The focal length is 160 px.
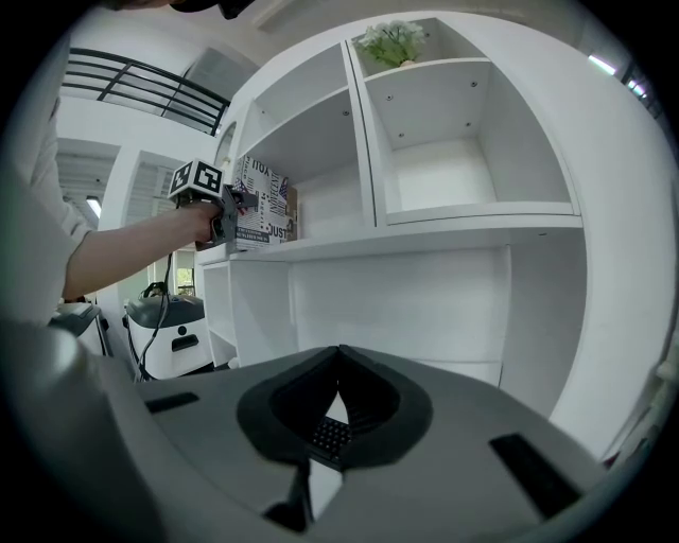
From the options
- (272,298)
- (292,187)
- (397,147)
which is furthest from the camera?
(292,187)

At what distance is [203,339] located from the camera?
2.407 feet

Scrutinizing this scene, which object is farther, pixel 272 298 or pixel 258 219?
pixel 272 298

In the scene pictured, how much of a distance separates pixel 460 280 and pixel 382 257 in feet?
0.70

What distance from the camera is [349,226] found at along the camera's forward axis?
480 millimetres

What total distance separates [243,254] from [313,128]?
1.177 ft

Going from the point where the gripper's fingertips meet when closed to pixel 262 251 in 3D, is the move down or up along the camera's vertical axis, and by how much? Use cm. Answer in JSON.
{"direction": "up", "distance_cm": 9.0}

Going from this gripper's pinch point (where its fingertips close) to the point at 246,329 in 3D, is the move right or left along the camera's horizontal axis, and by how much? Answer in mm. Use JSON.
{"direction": "left", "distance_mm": 269}

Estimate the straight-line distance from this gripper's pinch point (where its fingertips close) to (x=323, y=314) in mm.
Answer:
441

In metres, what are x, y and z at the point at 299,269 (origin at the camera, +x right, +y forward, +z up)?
(-0.146, 0.576, -0.001)

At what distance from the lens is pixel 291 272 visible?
58.8cm

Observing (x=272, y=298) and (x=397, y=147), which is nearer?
(x=397, y=147)

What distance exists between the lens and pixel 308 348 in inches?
22.44

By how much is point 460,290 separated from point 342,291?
33.1 cm

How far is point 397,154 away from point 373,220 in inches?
14.34

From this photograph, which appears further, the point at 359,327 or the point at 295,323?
the point at 295,323

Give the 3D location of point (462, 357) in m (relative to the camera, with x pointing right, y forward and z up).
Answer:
(0.320, 0.327, -0.232)

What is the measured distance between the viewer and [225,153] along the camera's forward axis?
1.481ft

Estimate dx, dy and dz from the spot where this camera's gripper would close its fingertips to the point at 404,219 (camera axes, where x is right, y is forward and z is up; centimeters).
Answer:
(8.6, 7.7, 11.5)

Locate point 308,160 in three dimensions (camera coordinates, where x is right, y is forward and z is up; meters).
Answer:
(-0.101, 0.450, 0.348)

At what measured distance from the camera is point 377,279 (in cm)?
44.2

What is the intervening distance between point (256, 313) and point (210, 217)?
31.4cm

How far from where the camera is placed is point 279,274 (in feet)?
1.78

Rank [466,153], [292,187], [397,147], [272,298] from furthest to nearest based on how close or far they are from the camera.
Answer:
[292,187] > [272,298] > [397,147] > [466,153]

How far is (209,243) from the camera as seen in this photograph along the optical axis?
26.3 centimetres

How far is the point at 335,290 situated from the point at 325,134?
44.9 centimetres

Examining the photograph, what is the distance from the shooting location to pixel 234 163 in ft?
1.26
